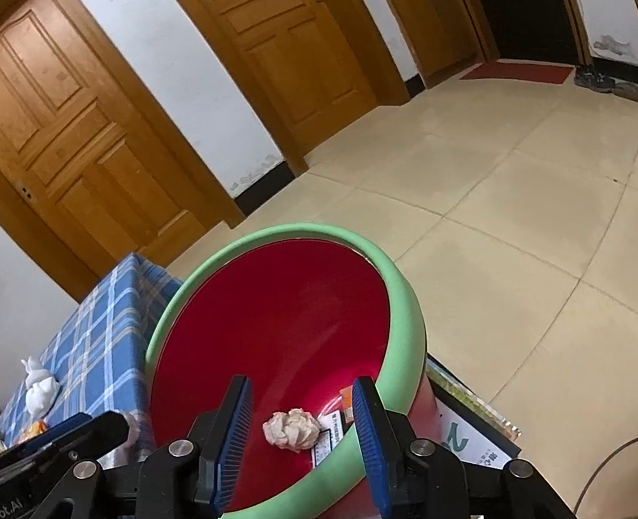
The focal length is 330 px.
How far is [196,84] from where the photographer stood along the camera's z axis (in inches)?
53.03

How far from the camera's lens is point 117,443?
12.5cm

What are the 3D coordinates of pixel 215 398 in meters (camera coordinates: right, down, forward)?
(-0.109, 0.145, 0.317)

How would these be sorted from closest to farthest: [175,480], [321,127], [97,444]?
[175,480]
[97,444]
[321,127]

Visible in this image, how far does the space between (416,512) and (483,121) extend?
170.4cm

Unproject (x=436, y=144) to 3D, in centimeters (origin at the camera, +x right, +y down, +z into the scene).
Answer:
(53.6, -53.9, 140.1)

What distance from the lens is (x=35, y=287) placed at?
1226 mm

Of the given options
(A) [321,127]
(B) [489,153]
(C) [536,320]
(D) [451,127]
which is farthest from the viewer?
(A) [321,127]

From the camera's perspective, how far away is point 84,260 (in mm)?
1538

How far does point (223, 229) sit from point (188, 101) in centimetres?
71.9

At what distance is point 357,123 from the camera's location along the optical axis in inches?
79.38

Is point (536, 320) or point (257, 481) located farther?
point (536, 320)

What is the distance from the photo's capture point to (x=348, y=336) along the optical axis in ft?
1.186

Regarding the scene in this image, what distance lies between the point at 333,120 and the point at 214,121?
821 millimetres

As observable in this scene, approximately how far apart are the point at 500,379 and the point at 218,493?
2.248 ft

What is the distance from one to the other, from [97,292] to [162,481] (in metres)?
0.463

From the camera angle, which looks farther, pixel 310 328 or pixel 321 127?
pixel 321 127

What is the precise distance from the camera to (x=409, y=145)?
1493 millimetres

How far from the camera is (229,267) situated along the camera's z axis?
304mm

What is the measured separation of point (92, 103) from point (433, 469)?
1.897 meters

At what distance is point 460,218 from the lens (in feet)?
3.230

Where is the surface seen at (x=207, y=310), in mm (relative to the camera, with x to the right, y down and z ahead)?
(-108, 48, 308)

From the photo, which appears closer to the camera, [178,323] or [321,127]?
[178,323]
